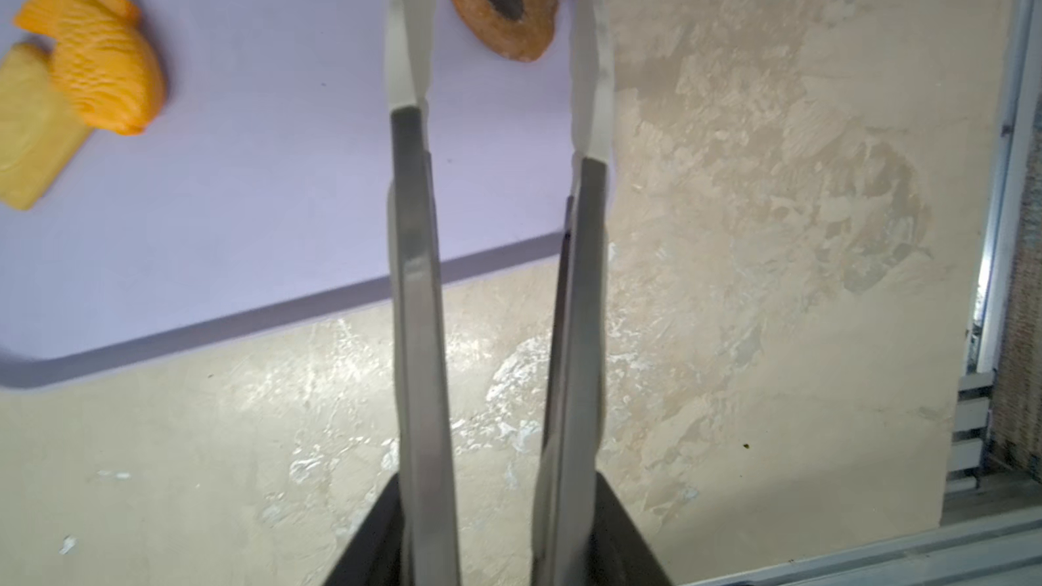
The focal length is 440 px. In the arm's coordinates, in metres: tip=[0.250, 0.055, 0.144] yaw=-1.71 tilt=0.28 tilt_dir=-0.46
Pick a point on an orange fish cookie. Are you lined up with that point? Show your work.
Orange fish cookie: pixel (104, 64)
Where the gripper would land: (477, 301)
Error right in the picture ≈ -0.143 m
Error up in the picture ≈ 0.100 m
Picture right, in the arm's axes = (cos(yaw), sin(yaw)) = (cos(-1.71), sin(-1.71)) = (-0.139, -0.990)
Picture up, in the arm's axes = (-sin(yaw), cos(yaw)) = (0.990, -0.139)
Move = error right · picture right + error up · picture up = -0.143 · (-0.139, -0.990) + 0.100 · (0.990, -0.139) = (0.119, 0.128) m
Target = tip + move = (0.250, 0.055) + (0.119, 0.128) = (0.369, 0.183) m
Length of the move = √(0.119² + 0.128²) = 0.175 m
Lined up (within 0.02 m)? 0.175 ≥ 0.02, so no
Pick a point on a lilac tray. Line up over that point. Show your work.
Lilac tray: pixel (204, 231)
Where the gripper would land: (477, 301)
Error right in the picture ≈ -0.127 m
Error up in the picture ≈ 0.036 m
Picture right, in the arm's axes = (cos(yaw), sin(yaw)) = (cos(-1.71), sin(-1.71)) = (-0.139, -0.990)
Picture up, in the arm's axes = (-sin(yaw), cos(yaw)) = (0.990, -0.139)
Move = error right · picture right + error up · picture up = -0.127 · (-0.139, -0.990) + 0.036 · (0.990, -0.139) = (0.053, 0.121) m
Target = tip + move = (0.250, 0.055) + (0.053, 0.121) = (0.303, 0.176) m
Length of the move = √(0.053² + 0.121²) = 0.132 m
Already lined up (within 0.02 m)? 0.132 ≥ 0.02, so no
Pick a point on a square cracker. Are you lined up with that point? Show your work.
Square cracker: pixel (20, 133)
Where the gripper would land: (477, 301)
Error right in the picture ≈ -0.187 m
Error up in the picture ≈ 0.077 m
Picture right, in the arm's axes = (cos(yaw), sin(yaw)) = (cos(-1.71), sin(-1.71)) = (-0.139, -0.990)
Picture up, in the arm's axes = (-sin(yaw), cos(yaw)) = (0.990, -0.139)
Move = error right · picture right + error up · picture up = -0.187 · (-0.139, -0.990) + 0.077 · (0.990, -0.139) = (0.102, 0.174) m
Target = tip + move = (0.250, 0.055) + (0.102, 0.174) = (0.352, 0.229) m
Length of the move = √(0.102² + 0.174²) = 0.202 m
Lined up (within 0.02 m)? 0.202 ≥ 0.02, so no
